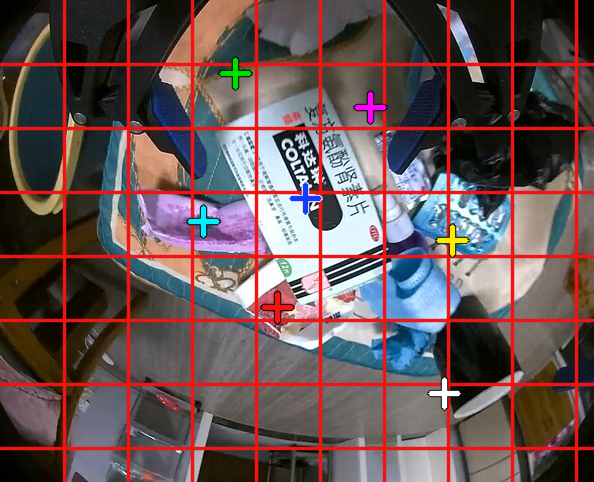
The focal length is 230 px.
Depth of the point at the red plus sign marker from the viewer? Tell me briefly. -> Close to 180 millimeters.
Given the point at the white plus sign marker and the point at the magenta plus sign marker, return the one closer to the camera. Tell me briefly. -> The point at the magenta plus sign marker is closest.
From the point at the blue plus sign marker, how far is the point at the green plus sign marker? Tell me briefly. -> 100 millimeters
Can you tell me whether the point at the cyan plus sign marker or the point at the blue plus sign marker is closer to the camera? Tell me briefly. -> The closer one is the point at the blue plus sign marker.
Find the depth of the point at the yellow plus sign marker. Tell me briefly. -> The point at the yellow plus sign marker sits about 160 millimeters away.
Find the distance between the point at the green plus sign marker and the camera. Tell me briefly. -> Close to 122 millimeters.
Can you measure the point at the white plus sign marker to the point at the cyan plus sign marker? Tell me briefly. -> Straight line: 1371 millimeters.
